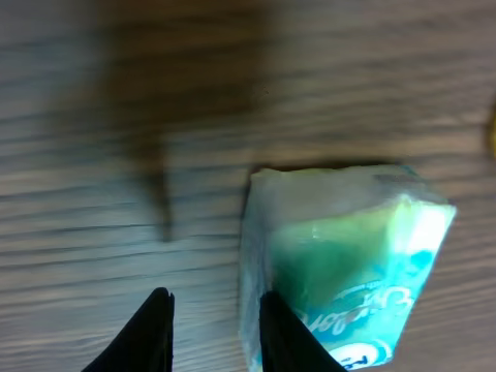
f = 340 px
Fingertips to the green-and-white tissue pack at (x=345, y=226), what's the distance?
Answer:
About 1.6 inches from the green-and-white tissue pack at (x=345, y=226).
